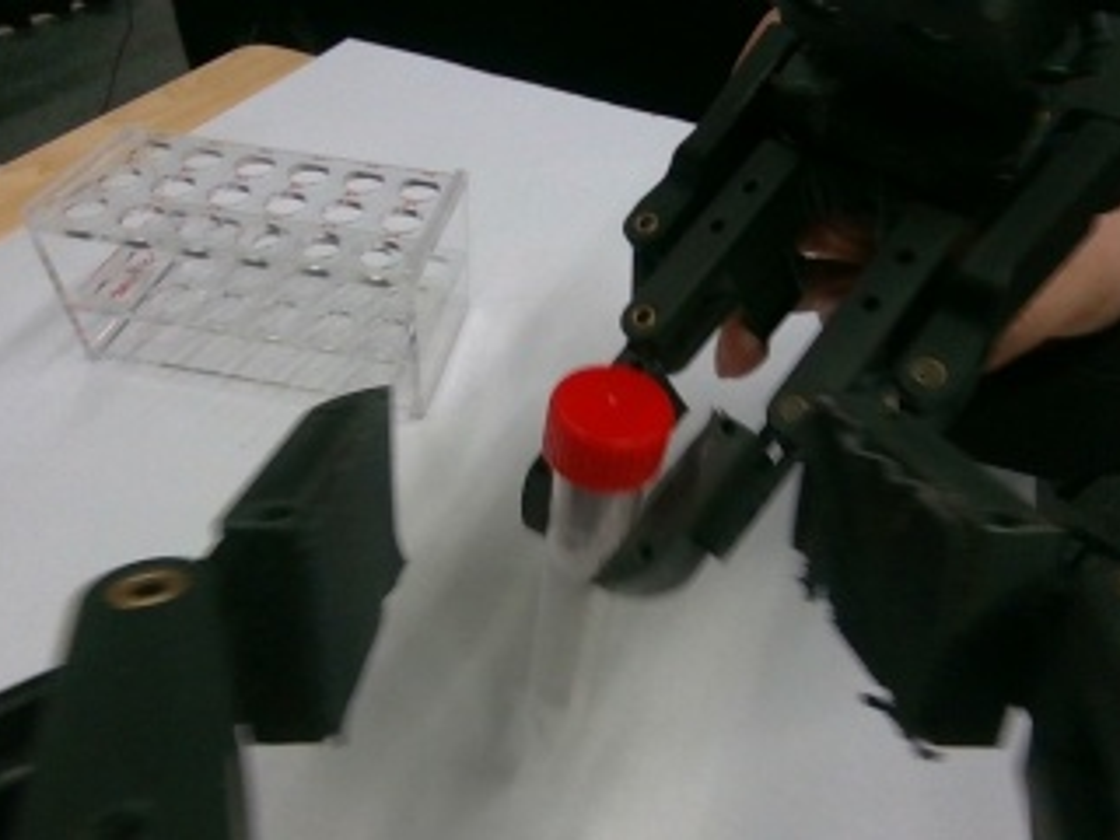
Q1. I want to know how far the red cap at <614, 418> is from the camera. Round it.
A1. The depth is 12 centimeters.

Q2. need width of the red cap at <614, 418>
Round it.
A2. The red cap at <614, 418>: about 2 centimeters.

